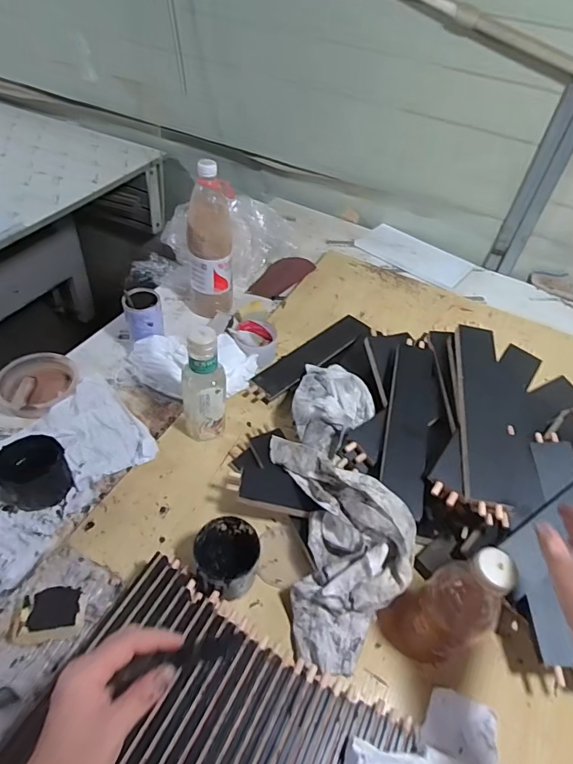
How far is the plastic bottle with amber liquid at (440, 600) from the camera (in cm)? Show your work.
Endpoints: (394, 647), (514, 563)
Actual size ≈ 16.0 cm
Size in pixels = √((514 − 394)² + (647 − 563)²) = 146 px
Focal length ≈ 460 px
Distance = focal length × actual size ÷ size in pixels = 460 × 16.0 ÷ 146 = 50.4 cm
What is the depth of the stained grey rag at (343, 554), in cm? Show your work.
Endpoints: (314, 448), (343, 676)
Actual size ≈ 29.7 cm
Size in pixels = √((343 − 314)² + (676 − 448)²) = 230 px
Distance = focal length × actual size ÷ size in pixels = 460 × 29.7 ÷ 230 = 59.4 cm
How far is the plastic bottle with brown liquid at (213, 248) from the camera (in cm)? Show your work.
Endpoints: (210, 159), (209, 319)
Actual size ≈ 30.8 cm
Size in pixels = √((210 − 209)² + (319 − 159)²) = 160 px
Distance = focal length × actual size ÷ size in pixels = 460 × 30.8 ÷ 160 = 88.5 cm
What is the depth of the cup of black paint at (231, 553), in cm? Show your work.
Endpoints: (226, 516), (226, 601)
Actual size ≈ 10.7 cm
Size in pixels = 601 − 516 = 85 px
Distance = focal length × actual size ÷ size in pixels = 460 × 10.7 ÷ 85 = 57.9 cm
